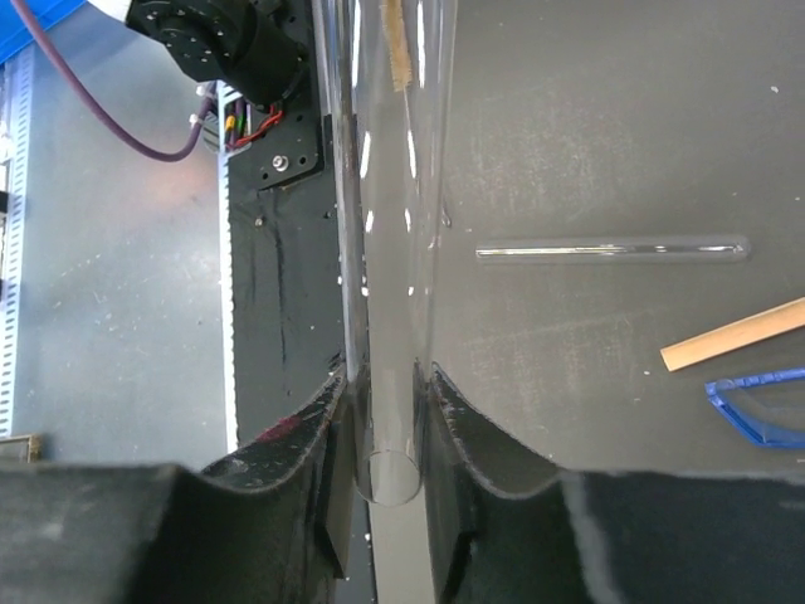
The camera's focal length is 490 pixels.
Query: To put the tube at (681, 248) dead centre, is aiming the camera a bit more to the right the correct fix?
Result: yes
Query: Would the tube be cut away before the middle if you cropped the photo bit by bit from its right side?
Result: yes
